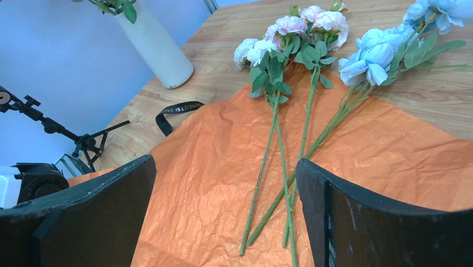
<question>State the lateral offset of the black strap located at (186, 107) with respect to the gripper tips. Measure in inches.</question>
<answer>4.2 in to the left</answer>
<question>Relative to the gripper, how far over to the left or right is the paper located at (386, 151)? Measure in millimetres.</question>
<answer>205 mm to the right</answer>
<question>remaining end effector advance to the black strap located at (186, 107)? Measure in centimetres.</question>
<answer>About 32.1 cm</answer>
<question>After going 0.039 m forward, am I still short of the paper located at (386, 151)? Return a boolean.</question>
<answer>True</answer>
